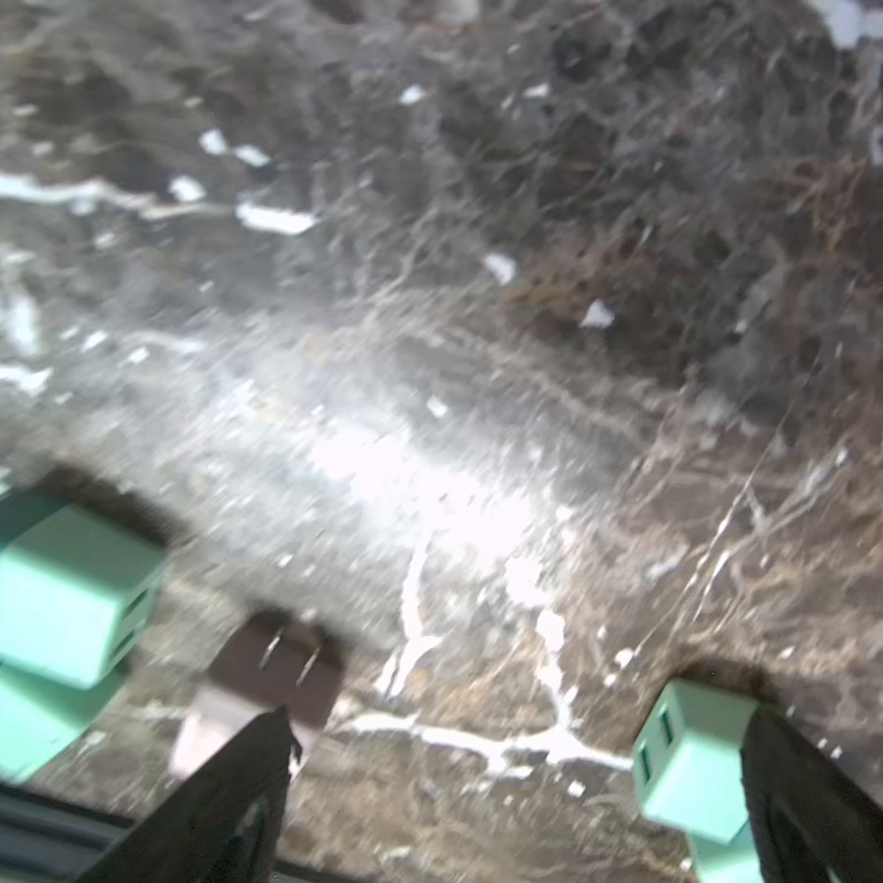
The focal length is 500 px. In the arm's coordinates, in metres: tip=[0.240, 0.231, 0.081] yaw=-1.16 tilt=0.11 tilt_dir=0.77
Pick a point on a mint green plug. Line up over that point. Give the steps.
Mint green plug: at (51, 580)
Where the gripper would land: (518, 538)
Error right in the picture ≈ -0.128 m
Error up in the picture ≈ 0.001 m
Picture right, in the arm's axes = (cos(yaw), sin(yaw)) = (cos(-1.16), sin(-1.16)) = (0.399, -0.917)
Picture up, in the arm's axes = (-sin(yaw), cos(yaw)) = (0.917, 0.399)
Move = error right * picture right + error up * picture up = -0.128 * (0.399, -0.917) + 0.001 * (0.917, 0.399) = (-0.050, 0.118) m
Goal = tip + move = (0.240, 0.231) + (-0.050, 0.118) = (0.190, 0.349) m
Length of the move = sqrt((-0.050)^2 + 0.118^2) = 0.128 m
Lined up before moving (within 0.02 m)? 0.128 >= 0.02, so no
